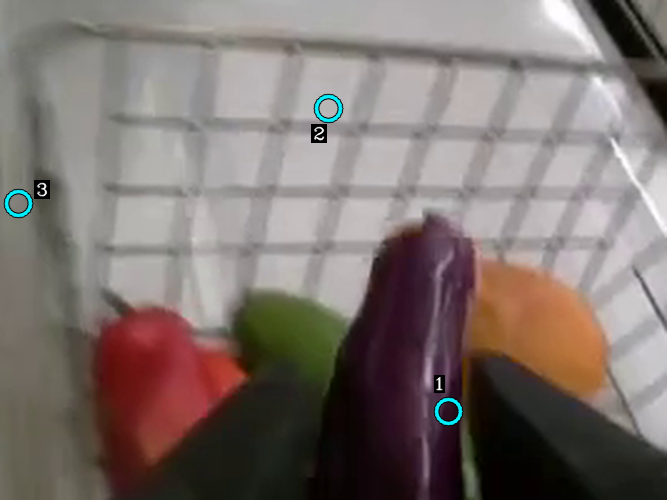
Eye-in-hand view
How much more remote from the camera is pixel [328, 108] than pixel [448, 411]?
347 mm
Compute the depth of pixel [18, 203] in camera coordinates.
340 mm
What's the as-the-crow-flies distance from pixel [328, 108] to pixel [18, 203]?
173 mm
